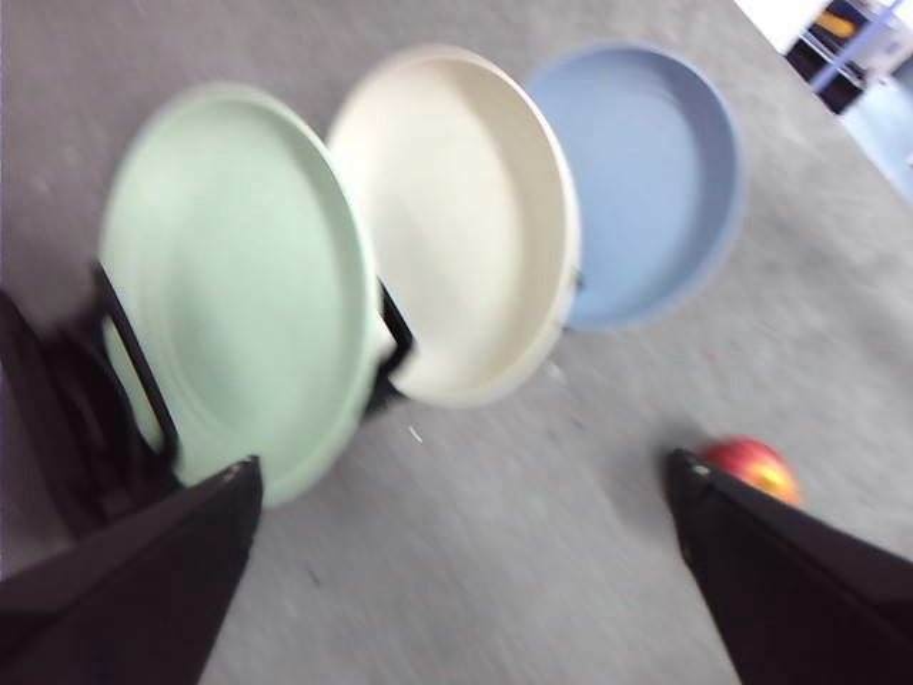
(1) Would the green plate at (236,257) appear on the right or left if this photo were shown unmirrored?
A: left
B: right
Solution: A
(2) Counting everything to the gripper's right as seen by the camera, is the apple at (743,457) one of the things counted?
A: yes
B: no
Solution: A
